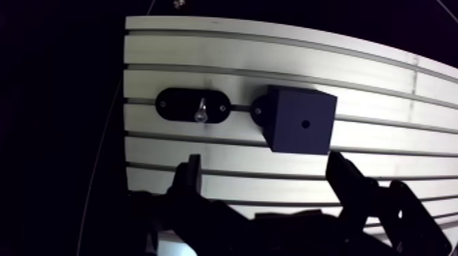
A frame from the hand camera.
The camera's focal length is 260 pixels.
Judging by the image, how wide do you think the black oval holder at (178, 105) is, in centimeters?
4.6 cm

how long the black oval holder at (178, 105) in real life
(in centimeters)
10.7 cm

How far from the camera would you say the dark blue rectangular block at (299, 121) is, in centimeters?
29.8 cm

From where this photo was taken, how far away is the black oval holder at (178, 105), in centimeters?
35.0 cm

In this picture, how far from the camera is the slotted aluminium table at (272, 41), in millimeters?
349 mm

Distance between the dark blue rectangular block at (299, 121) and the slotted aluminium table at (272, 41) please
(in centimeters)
12.7 cm

